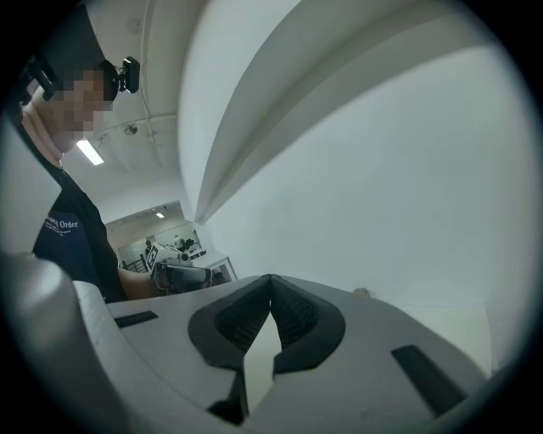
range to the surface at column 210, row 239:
106.1 inches
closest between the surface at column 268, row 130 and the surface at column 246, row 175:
the surface at column 268, row 130
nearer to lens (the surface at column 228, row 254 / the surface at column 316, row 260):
the surface at column 316, row 260
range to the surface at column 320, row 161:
14.5 inches
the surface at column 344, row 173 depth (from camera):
12.7 inches
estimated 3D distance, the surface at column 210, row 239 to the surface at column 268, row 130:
107.8 inches
